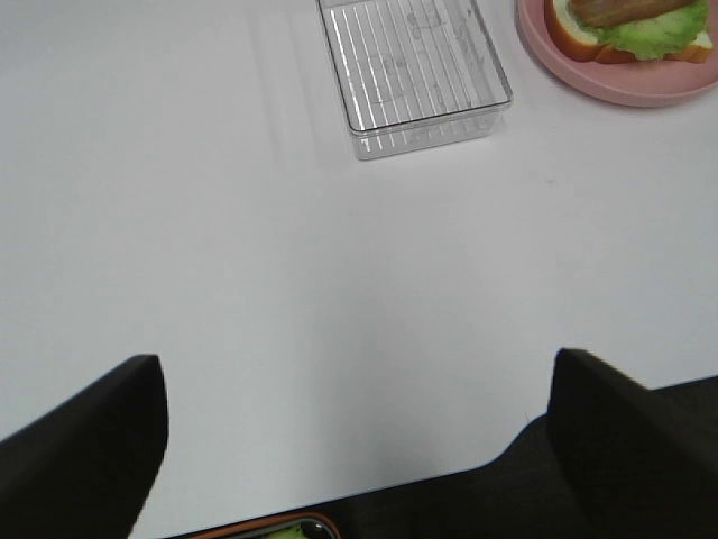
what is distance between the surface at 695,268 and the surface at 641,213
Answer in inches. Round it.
2 in
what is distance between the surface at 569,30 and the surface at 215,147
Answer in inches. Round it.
13 in
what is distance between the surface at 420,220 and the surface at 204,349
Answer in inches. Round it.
8 in
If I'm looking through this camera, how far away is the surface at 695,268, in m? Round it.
0.43 m
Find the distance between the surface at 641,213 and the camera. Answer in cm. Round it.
45 cm
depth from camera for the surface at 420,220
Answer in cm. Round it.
45 cm
